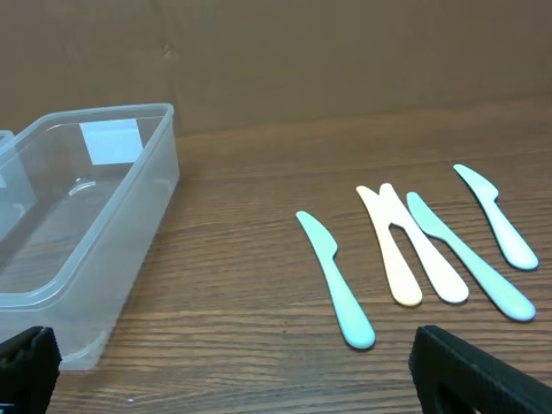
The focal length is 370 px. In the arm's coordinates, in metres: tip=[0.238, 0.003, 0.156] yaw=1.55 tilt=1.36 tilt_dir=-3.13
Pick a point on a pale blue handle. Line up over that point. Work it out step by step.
Pale blue handle: pixel (505, 294)
Spot straight below the gripper: below the picture
Gap right in the picture ≈ 0.194 m
Gap up in the picture ≈ 0.136 m
Picture right, in the arm's axes = (cos(yaw), sin(yaw)) = (cos(1.55), sin(1.55)) = (0.021, 1.000)
Picture up, in the arm's axes = (-sin(yaw), cos(yaw)) = (-1.000, 0.021)
Move = gap right × picture right + gap up × picture up = 0.194 × (0.021, 1.000) + 0.136 × (-1.000, 0.021) = (-0.132, 0.197) m
Goal = tip + move = (0.238, 0.003) + (-0.132, 0.197) = (0.106, 0.200) m
Length of the move = √((-0.132)² + 0.197²) = 0.237 m
Lined up already (within 0.02 m)? 0.237 ≥ 0.02, so no
